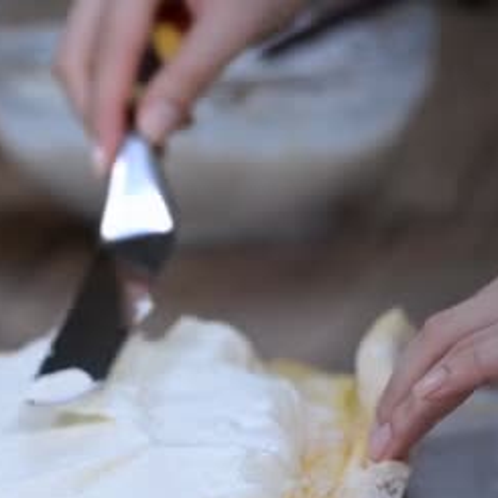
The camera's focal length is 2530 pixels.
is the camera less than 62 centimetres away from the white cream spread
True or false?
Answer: False
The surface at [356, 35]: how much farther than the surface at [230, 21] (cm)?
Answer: The range offset of the surface at [356, 35] beyond the surface at [230, 21] is 16.7 centimetres.
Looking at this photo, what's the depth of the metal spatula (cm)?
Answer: The depth of the metal spatula is 102.6 centimetres.
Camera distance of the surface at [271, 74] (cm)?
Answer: The scene depth at the surface at [271, 74] is 118.1 centimetres.
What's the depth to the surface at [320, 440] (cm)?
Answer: The image puts the surface at [320, 440] at a depth of 96.2 centimetres.
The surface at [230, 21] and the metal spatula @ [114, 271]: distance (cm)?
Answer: The distance separating the surface at [230, 21] and the metal spatula @ [114, 271] is roughly 12.2 centimetres.
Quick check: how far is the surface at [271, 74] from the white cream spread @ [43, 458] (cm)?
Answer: Straight-line distance, the surface at [271, 74] to the white cream spread @ [43, 458]: 33.4 centimetres.
